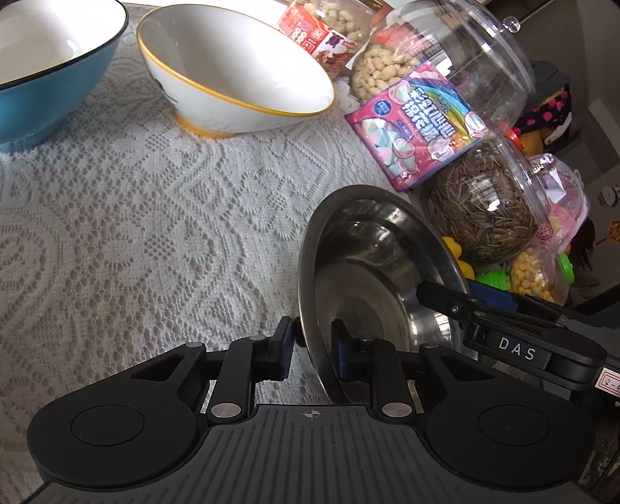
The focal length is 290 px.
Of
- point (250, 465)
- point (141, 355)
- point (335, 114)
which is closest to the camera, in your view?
point (250, 465)

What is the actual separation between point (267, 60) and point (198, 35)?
0.070 meters

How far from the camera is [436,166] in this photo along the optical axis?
297mm

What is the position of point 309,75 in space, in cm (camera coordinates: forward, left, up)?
(21.7, 0.2, 15.7)

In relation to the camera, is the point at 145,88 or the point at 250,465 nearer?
the point at 250,465

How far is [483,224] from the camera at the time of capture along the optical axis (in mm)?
285

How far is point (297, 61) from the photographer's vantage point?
22.0 cm

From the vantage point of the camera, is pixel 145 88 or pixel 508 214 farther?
pixel 508 214

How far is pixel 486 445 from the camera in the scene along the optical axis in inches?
1.59

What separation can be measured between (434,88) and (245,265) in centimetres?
28.9

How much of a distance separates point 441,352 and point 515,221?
0.906ft

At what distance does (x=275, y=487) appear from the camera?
3.7 centimetres

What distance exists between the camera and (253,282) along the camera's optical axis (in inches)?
7.91

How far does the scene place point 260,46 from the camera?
216 mm

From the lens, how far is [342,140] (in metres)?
0.314

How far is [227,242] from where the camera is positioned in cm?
20.1

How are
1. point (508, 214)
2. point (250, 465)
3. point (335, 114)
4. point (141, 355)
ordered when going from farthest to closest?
1. point (335, 114)
2. point (508, 214)
3. point (141, 355)
4. point (250, 465)

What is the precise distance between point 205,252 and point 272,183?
92mm

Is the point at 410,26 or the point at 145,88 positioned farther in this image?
the point at 410,26

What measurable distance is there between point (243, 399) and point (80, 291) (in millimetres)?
136

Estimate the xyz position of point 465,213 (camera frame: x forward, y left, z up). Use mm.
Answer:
(294, -176, 48)

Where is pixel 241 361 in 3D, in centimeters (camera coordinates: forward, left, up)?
(8.5, 2.2, -3.3)

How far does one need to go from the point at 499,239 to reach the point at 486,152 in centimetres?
10.4
